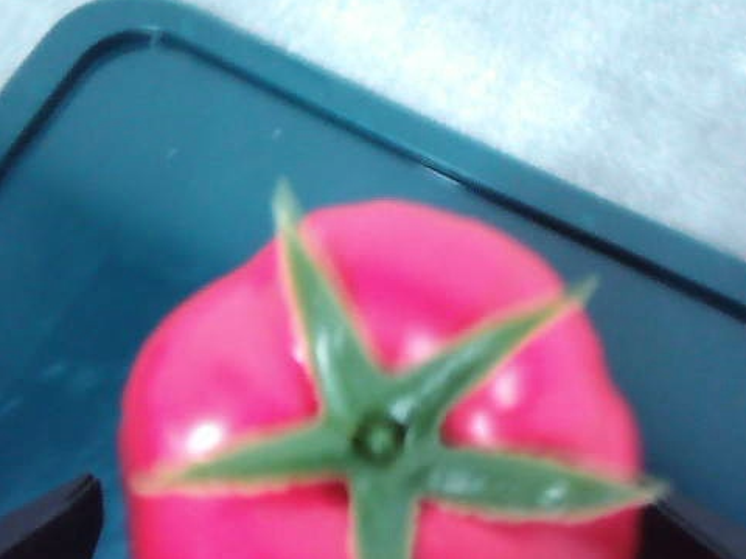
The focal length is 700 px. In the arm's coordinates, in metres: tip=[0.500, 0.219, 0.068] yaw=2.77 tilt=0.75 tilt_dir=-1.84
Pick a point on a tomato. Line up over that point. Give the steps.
Tomato: pixel (378, 471)
Spot straight below the gripper: (364, 495)
Error right in the image: about 0.006 m
Error up in the image: about -0.004 m
Image right, in the arm's axes = (cos(yaw), sin(yaw)) = (cos(2.77), sin(2.77)) = (-0.932, 0.363)
Image up, in the arm's axes = (-sin(yaw), cos(yaw)) = (-0.363, -0.932)
Move = error right * image right + error up * image up = 0.006 * (-0.932, 0.363) + (-0.004) * (-0.363, -0.932) = (-0.004, 0.006) m
New position = tip + move = (0.500, 0.219) + (-0.004, 0.006) = (0.496, 0.225) m
Length of the move = sqrt((-0.004)^2 + 0.006^2) = 0.007 m
Lined up to begin with (within 0.02 m)? 0.007 < 0.02, so yes
